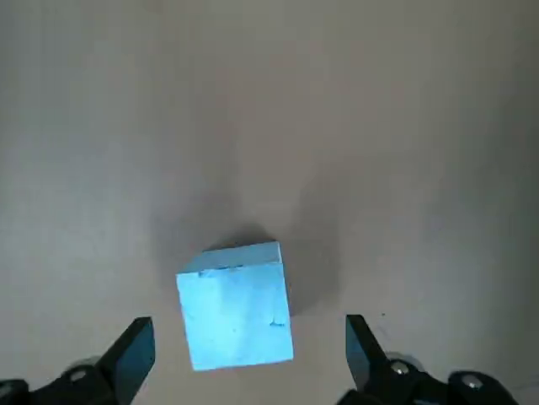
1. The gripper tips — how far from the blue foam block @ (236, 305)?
1.4 inches
